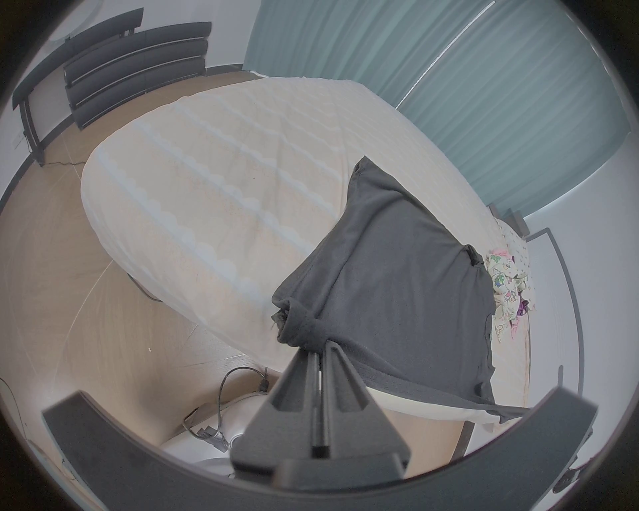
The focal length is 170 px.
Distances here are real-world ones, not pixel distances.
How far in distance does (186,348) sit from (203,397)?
161 millimetres

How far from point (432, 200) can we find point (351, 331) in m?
0.481

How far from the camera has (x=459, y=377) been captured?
0.227 m

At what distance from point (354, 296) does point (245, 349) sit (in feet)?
0.455

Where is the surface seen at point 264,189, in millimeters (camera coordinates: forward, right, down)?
(212, -71, -86)

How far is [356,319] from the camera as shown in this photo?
189mm

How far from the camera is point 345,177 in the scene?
0.289 metres

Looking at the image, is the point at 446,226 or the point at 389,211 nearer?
the point at 389,211

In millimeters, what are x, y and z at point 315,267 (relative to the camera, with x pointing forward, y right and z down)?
(188, -4, 14)

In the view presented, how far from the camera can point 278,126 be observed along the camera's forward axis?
0.926ft

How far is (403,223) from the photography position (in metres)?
0.313

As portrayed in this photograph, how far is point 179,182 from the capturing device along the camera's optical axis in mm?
163

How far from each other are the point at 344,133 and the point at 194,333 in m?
0.710

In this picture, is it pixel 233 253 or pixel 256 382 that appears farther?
pixel 256 382

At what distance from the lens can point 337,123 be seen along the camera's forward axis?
0.384 metres

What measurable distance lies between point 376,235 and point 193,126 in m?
0.347

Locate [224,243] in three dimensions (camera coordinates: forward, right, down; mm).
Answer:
(167, -98, -13)

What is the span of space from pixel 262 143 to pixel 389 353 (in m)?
0.358

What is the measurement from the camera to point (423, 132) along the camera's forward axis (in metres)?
1.165

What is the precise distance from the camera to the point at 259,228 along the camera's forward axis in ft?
0.621

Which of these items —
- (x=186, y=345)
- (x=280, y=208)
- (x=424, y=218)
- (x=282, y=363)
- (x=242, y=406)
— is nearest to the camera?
(x=282, y=363)

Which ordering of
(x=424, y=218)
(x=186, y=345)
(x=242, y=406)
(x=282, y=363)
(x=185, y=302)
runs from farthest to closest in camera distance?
(x=186, y=345)
(x=424, y=218)
(x=242, y=406)
(x=282, y=363)
(x=185, y=302)

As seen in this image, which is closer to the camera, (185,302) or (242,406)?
(185,302)
